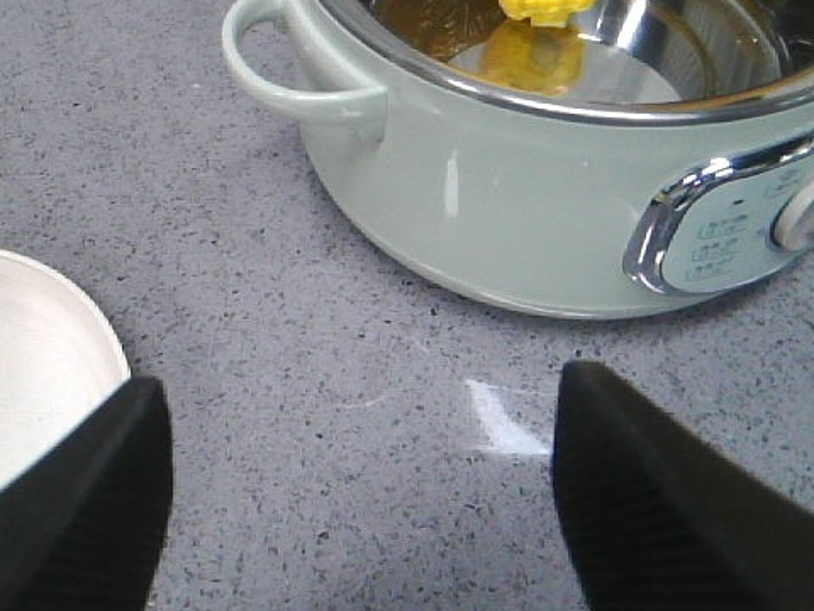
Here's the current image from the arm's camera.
Query: how far the white plate from gripper fingers
Roughly is fine.
Result: 27 cm.
